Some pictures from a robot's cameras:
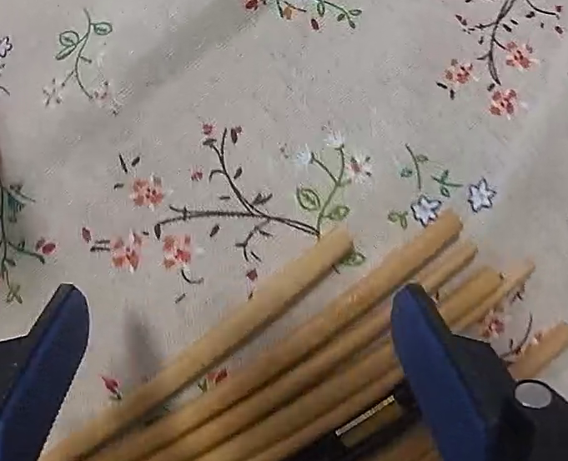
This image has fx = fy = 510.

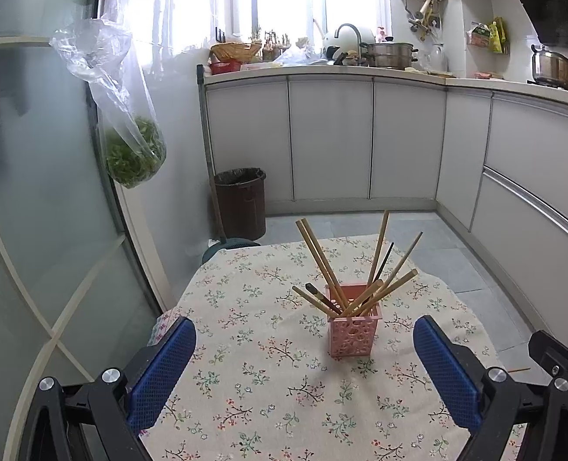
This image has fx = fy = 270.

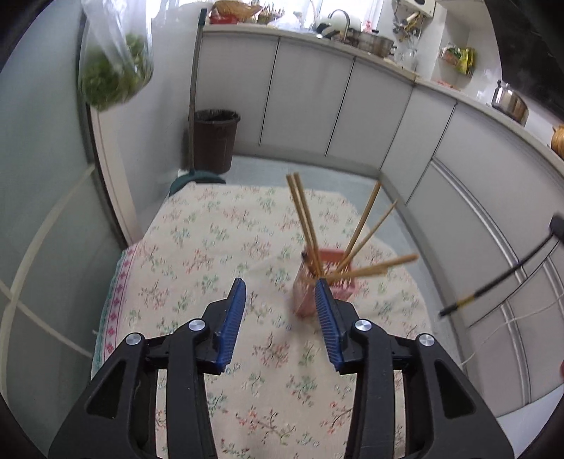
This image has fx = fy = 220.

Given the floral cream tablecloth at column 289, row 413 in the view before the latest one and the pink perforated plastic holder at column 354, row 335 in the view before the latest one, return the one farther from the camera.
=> Comparing how far the floral cream tablecloth at column 289, row 413 in the view before the latest one and the pink perforated plastic holder at column 354, row 335 in the view before the latest one are from the camera, the farther is the pink perforated plastic holder.
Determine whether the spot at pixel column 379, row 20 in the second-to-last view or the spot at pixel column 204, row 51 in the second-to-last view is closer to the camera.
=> Of the spot at pixel column 379, row 20 in the second-to-last view and the spot at pixel column 204, row 51 in the second-to-last view, the camera is closer to the spot at pixel column 204, row 51 in the second-to-last view.
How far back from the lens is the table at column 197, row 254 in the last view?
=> The camera's distance to the table at column 197, row 254 in the last view comes out to 393 mm.
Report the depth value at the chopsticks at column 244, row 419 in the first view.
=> Measured from the camera, the chopsticks at column 244, row 419 in the first view is 147 mm away.
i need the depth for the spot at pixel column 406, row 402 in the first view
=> The depth of the spot at pixel column 406, row 402 in the first view is 148 mm.
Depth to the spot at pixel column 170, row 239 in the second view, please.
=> The z-distance from the camera to the spot at pixel column 170, row 239 in the second view is 856 mm.
